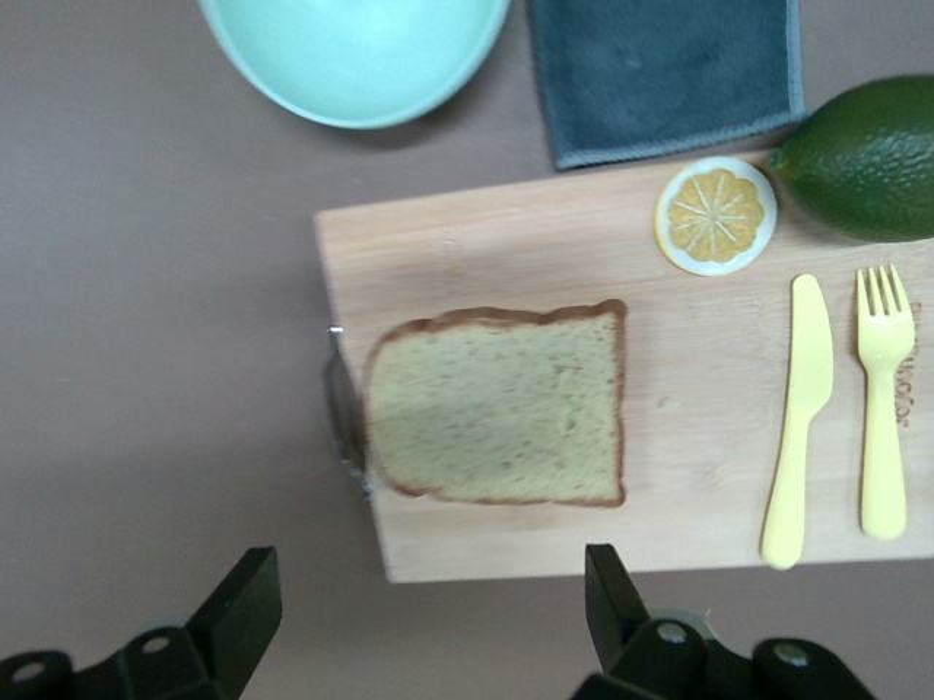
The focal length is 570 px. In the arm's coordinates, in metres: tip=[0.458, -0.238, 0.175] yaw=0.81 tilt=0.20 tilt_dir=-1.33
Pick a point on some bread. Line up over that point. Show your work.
Bread: at (491, 404)
Where the gripper would land: (477, 384)
Offset right in the picture ≈ 0.007 m
Offset up in the picture ≈ -0.012 m
Picture right, in the arm's axes = (cos(yaw), sin(yaw)) = (cos(0.81), sin(0.81)) = (0.689, 0.724)
Picture up, in the arm's axes = (-sin(yaw), cos(yaw)) = (-0.724, 0.689)
Move = offset right · picture right + offset up · picture up = 0.007 · (0.689, 0.724) + (-0.012) · (-0.724, 0.689) = (0.014, -0.003) m
Target = tip + move = (0.458, -0.238) + (0.014, -0.003) = (0.472, -0.241) m
Distance to move = √(0.014² + (-0.003)²) = 0.014 m
Lined up to begin with (within 0.02 m)? 0.014 < 0.02, so yes
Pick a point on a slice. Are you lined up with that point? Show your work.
Slice: at (715, 212)
Where the gripper would land: (477, 384)
Offset right in the picture ≈ 0.119 m
Offset up in the picture ≈ 0.090 m
Picture right, in the arm's axes = (cos(yaw), sin(yaw)) = (cos(0.81), sin(0.81)) = (0.689, 0.724)
Picture up, in the arm's axes = (-sin(yaw), cos(yaw)) = (-0.724, 0.689)
Move = offset right · picture right + offset up · picture up = 0.119 · (0.689, 0.724) + 0.090 · (-0.724, 0.689) = (0.017, 0.148) m
Target = tip + move = (0.458, -0.238) + (0.017, 0.148) = (0.475, -0.090) m
Distance to move = √(0.017² + 0.148²) = 0.149 m
Lined up (within 0.02 m)? 0.149 ≥ 0.02, so no
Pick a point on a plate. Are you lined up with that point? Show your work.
Plate: at (352, 64)
Where the gripper would land: (477, 384)
Offset right in the picture ≈ -0.062 m
Offset up in the picture ≈ 0.162 m
Picture right, in the arm's axes = (cos(yaw), sin(yaw)) = (cos(0.81), sin(0.81)) = (0.689, 0.724)
Picture up, in the arm's axes = (-sin(yaw), cos(yaw)) = (-0.724, 0.689)
Move = offset right · picture right + offset up · picture up = -0.062 · (0.689, 0.724) + 0.162 · (-0.724, 0.689) = (-0.160, 0.067) m
Target = tip + move = (0.458, -0.238) + (-0.160, 0.067) = (0.298, -0.171) m
Distance to move = √((-0.160)² + 0.067²) = 0.173 m
Lined up (within 0.02 m)? 0.173 ≥ 0.02, so no
